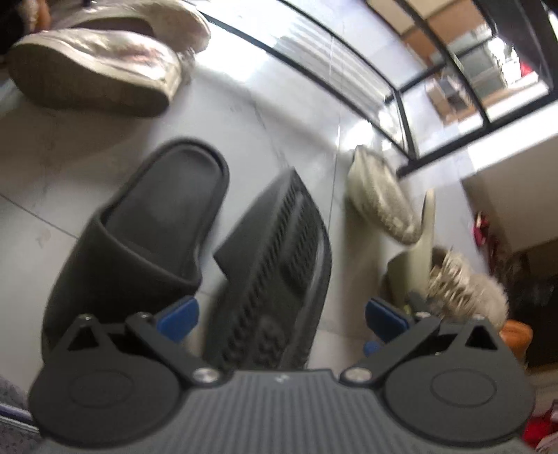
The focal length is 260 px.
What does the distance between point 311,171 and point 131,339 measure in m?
0.358

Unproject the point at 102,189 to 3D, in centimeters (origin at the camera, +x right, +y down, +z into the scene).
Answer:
(-17.4, -4.9, 20.9)

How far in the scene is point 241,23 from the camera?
426mm

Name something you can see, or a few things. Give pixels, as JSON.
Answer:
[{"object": "tilted black ridged rubber slide", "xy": [279, 272]}]

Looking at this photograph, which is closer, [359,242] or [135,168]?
[135,168]

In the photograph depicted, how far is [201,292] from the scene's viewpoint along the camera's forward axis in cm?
24.0

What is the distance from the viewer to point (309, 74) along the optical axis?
379 mm

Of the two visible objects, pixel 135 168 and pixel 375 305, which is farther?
pixel 135 168

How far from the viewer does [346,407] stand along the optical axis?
4.8 centimetres

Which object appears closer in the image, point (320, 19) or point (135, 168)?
point (135, 168)

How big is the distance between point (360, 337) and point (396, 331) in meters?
0.274

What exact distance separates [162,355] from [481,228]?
4.417ft

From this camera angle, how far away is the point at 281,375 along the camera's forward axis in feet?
0.200

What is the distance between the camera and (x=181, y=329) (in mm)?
114

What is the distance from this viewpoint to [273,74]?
42.5 cm

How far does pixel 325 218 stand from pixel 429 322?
0.302m

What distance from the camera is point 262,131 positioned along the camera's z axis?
0.359 meters

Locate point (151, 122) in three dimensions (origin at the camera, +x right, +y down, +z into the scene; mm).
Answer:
(-151, -137, 258)
